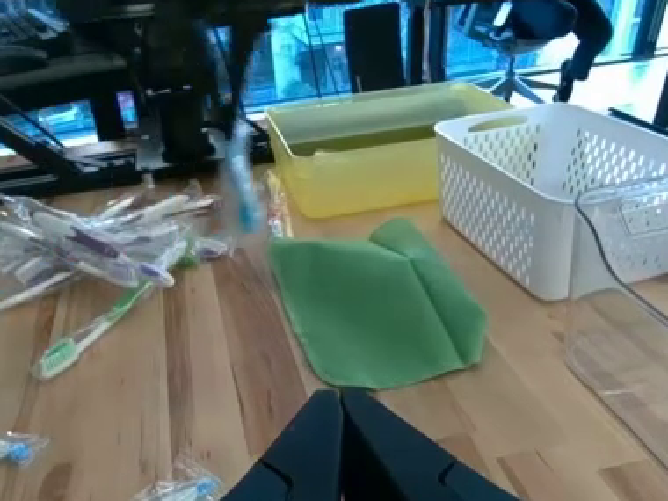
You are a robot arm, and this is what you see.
(1) What does the green cloth at (389, 320) measure across?
Solution: around 0.126 meters
